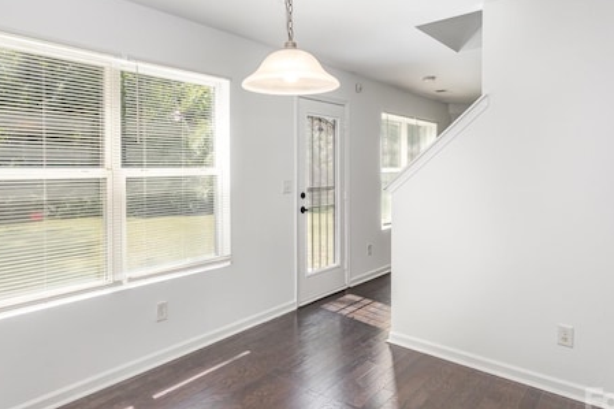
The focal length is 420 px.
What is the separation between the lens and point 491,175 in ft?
9.25

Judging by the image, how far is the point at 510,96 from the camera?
8.89ft

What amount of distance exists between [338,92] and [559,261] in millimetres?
2701

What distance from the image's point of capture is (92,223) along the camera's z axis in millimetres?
2611

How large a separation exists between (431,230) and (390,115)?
9.21 ft

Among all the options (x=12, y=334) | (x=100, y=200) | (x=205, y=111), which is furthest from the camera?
(x=205, y=111)

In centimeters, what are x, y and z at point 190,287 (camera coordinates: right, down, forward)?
(-87, 62, 316)

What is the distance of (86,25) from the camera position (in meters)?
2.42

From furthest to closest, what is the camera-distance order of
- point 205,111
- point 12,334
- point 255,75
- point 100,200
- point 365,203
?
point 365,203 → point 205,111 → point 100,200 → point 12,334 → point 255,75

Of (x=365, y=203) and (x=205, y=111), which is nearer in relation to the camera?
(x=205, y=111)

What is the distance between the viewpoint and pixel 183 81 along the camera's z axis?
10.1 ft

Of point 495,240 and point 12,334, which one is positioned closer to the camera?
point 12,334

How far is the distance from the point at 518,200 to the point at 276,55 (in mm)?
1871

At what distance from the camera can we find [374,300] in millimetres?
4456

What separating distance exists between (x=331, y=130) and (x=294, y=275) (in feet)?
5.22

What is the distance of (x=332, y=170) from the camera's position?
4604 mm

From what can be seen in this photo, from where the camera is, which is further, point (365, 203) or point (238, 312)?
point (365, 203)

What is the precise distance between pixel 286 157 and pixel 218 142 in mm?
755

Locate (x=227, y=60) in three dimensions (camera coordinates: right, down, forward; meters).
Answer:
(-0.64, -1.16, 3.30)

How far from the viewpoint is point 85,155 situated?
2529mm

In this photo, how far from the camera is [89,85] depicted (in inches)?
99.0

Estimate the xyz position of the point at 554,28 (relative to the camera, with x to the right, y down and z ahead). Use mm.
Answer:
(1485, -1066, 2539)

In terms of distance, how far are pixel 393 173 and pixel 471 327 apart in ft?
9.89
